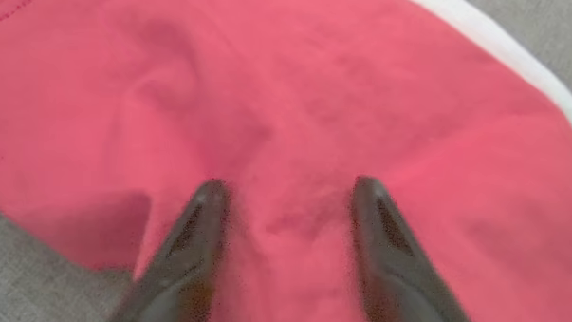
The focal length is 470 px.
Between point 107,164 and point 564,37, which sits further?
point 564,37

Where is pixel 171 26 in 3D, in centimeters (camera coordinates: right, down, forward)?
(-3.2, -3.8, 13.1)

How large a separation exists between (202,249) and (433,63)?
0.081 meters

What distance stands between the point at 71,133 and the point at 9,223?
3.3cm

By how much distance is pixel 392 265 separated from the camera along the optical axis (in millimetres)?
82

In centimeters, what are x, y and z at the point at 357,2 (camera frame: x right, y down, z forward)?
(2.1, -4.7, 13.7)

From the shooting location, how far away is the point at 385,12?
0.441ft

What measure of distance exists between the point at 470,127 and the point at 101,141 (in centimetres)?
9.6

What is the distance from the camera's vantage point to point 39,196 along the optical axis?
115 mm

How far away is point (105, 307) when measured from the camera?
123mm

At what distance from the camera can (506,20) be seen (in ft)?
0.623

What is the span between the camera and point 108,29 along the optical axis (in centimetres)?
14.0

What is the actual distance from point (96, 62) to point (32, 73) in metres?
0.018

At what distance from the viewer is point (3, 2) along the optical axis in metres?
0.142

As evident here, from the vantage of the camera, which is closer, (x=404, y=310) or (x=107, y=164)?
(x=404, y=310)

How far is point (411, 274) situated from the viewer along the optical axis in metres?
0.080

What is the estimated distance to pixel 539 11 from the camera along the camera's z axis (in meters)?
0.197

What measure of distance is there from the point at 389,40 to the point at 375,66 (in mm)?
10

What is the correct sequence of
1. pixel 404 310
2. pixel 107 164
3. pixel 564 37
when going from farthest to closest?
pixel 564 37 → pixel 107 164 → pixel 404 310

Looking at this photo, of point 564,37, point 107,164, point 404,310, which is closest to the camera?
point 404,310

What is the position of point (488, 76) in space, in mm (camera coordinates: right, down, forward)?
(55, -23, 126)

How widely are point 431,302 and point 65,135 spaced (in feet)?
0.327
